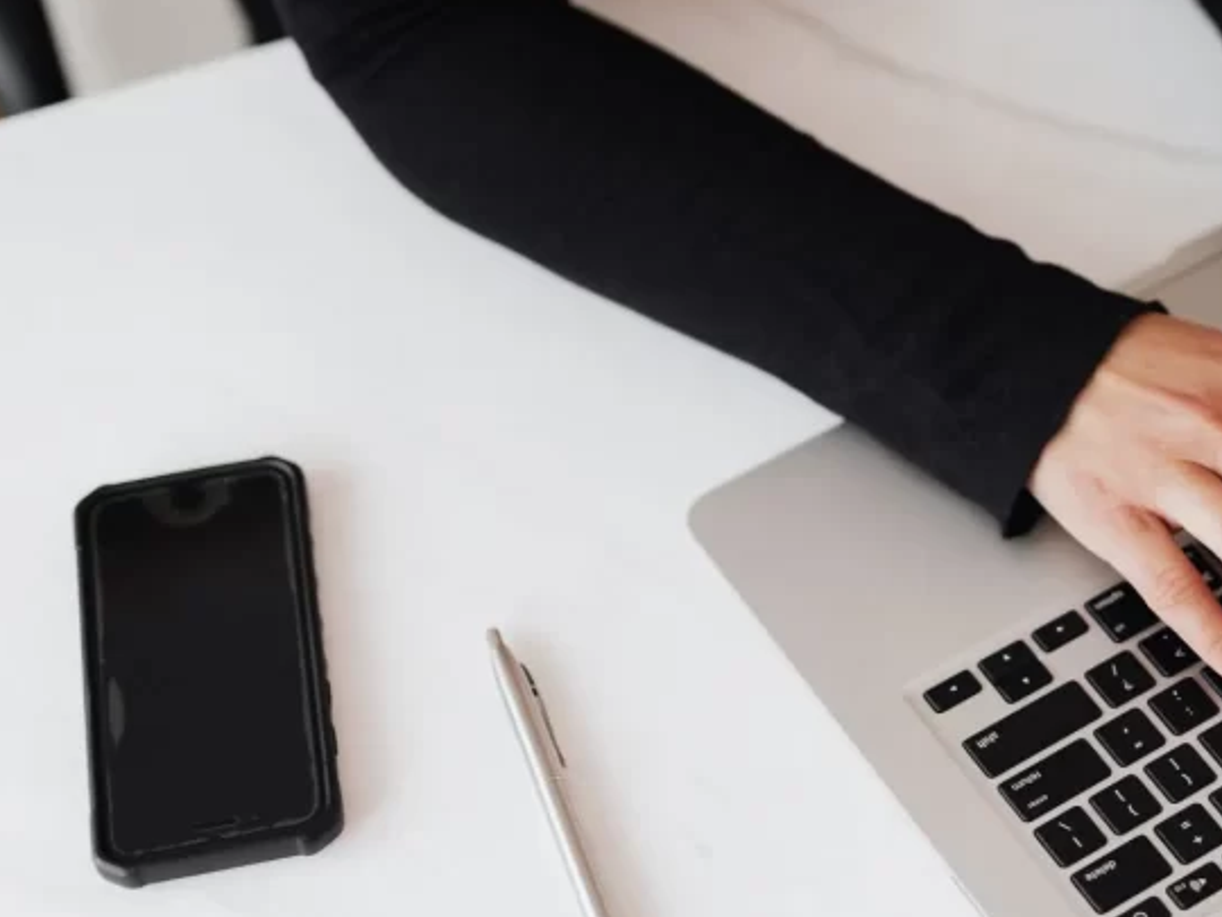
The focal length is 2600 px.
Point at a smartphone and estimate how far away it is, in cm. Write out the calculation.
Pixel: (207, 673)
Opposite edges: (202, 469), (211, 868)
Size in pixels = sqrt((211 - 202)^2 + (868 - 469)^2) = 399 px
Physical size ≈ 11.9 cm
Depth = focal length * physical size / size in pixels = 2600 * 11.9 / 399 = 77.5 cm
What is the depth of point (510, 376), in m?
0.849
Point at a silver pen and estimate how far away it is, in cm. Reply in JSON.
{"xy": [553, 804], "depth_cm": 76.1}
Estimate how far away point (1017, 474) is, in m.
0.818
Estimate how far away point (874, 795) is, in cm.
77.9
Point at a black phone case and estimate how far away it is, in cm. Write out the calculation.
Pixel: (317, 707)
Opposite edges: (216, 467), (216, 870)
Size in pixels = 870 - 467 = 403 px
Physical size ≈ 11.7 cm
Depth = focal length * physical size / size in pixels = 2600 * 11.7 / 403 = 75.5 cm
